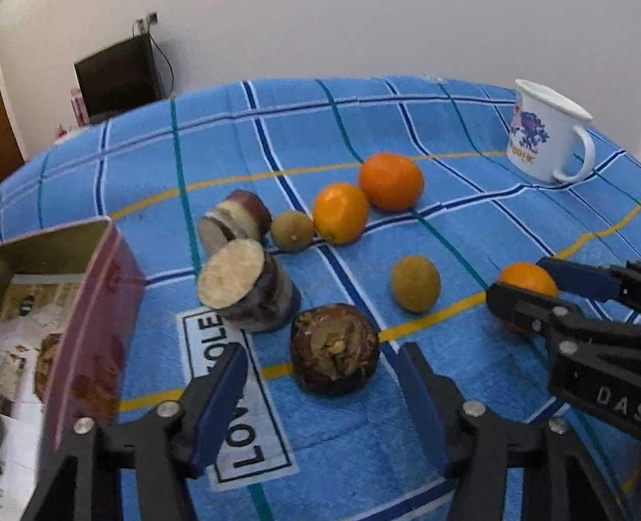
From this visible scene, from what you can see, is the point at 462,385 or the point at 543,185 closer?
the point at 462,385

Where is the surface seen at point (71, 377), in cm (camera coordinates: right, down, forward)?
(-10.0, 4.5, 8.6)

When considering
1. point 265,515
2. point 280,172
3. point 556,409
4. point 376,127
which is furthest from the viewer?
point 376,127

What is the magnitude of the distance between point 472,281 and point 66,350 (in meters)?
0.21

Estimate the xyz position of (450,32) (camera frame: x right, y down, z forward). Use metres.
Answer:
(0.477, -0.854, 0.831)

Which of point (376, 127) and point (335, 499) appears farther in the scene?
point (376, 127)

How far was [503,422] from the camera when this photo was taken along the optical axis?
59mm

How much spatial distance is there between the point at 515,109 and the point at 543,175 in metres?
0.08

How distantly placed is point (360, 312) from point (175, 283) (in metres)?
0.11

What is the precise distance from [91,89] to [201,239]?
6.777ft

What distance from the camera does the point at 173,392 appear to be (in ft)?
0.40

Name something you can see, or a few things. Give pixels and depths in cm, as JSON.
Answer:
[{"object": "pink tin", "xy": [80, 324], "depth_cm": 10.1}, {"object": "dark brown fruit", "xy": [334, 348], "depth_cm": 11.3}]

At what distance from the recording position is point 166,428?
0.06m

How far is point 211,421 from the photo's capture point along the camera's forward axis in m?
0.07

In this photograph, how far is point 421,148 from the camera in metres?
0.29

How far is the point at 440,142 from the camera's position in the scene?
29.8 cm

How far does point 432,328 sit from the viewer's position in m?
0.15

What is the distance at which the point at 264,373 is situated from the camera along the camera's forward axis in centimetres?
13.1
